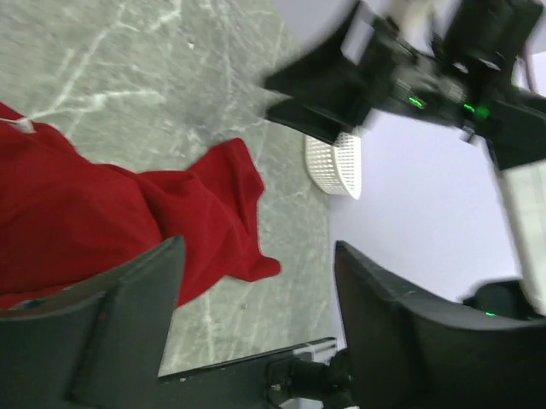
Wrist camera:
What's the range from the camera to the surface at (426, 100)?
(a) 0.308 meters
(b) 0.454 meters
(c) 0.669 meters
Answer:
(a) 0.308 meters
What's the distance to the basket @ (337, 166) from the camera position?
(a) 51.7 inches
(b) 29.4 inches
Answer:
(b) 29.4 inches
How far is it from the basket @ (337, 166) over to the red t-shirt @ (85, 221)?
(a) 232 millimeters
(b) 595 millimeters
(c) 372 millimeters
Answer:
(b) 595 millimeters
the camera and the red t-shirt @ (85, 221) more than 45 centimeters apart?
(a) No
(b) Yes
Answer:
(a) No
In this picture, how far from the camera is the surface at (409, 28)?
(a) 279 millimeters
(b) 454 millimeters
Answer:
(a) 279 millimeters
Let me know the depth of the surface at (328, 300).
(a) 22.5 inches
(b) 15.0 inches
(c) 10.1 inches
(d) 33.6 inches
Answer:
(d) 33.6 inches
